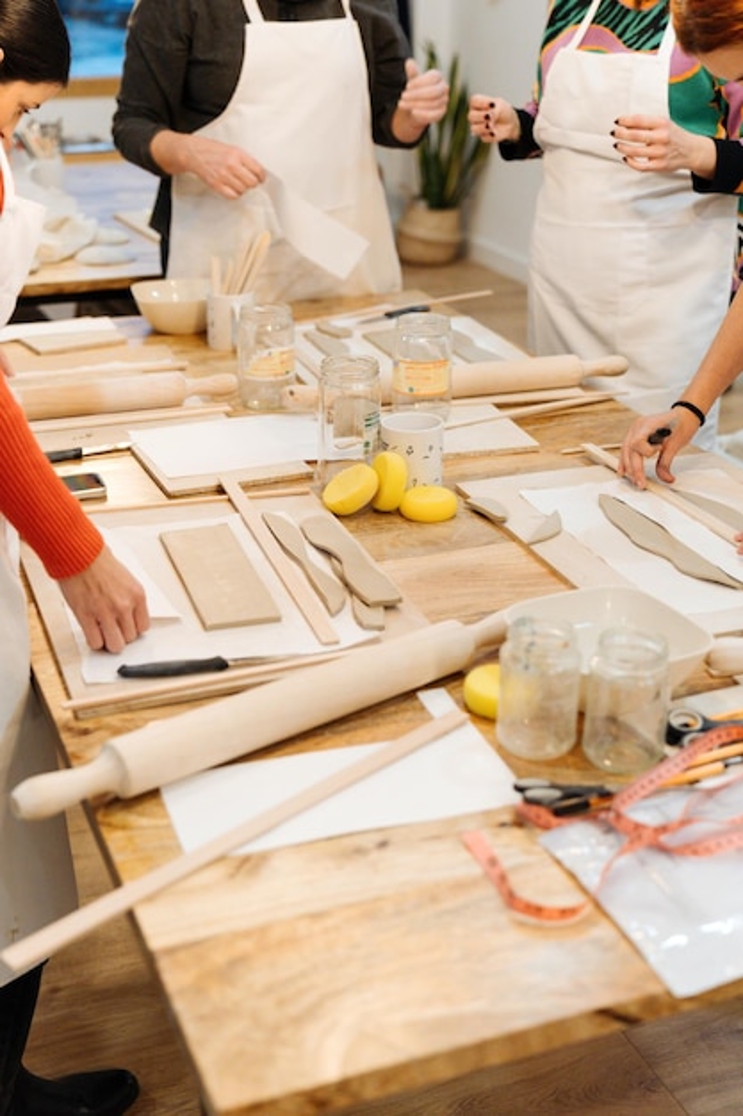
The estimated distance from the spot at (424, 817) to the glass jar seen at (538, 689) is sixteen centimetres.
The spot at (257, 514) sits two hundred twenty-two centimetres from the camera.
Seen from the camera, the black-handled knife seen at (191, 665) lies at a depth of one hundred eighty-seven centimetres.
The actual distance between the black-handled knife seen at (191, 665) and the white ceramic bowl seen at (622, 615) is close to forty-three centimetres.
